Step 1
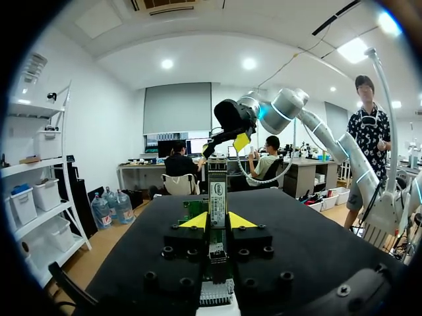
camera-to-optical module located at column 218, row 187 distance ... 0.12 m
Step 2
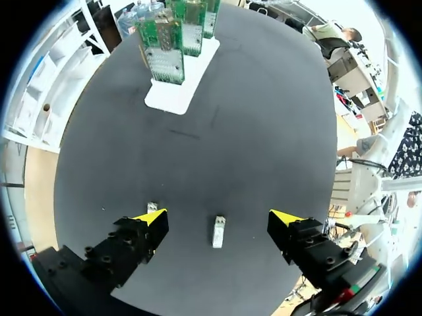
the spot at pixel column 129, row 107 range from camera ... 0.21 m
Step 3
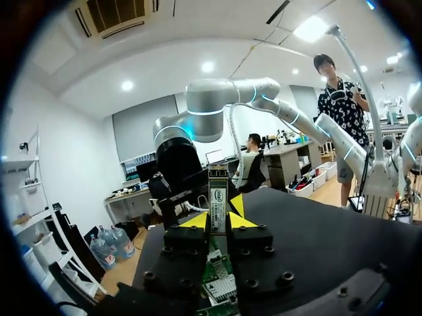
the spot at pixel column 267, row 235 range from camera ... 0.07 m
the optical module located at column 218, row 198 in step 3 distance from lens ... 0.10 m
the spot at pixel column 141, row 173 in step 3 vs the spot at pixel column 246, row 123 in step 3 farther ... the spot at pixel column 246, row 123 in step 3
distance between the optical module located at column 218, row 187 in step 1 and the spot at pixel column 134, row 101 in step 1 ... 3.69 m
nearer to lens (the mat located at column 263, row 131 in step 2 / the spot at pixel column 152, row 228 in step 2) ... the spot at pixel column 152, row 228 in step 2
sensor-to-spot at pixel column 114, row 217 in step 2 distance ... 0.18 m
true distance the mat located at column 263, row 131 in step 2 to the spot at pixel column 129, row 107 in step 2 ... 0.26 m
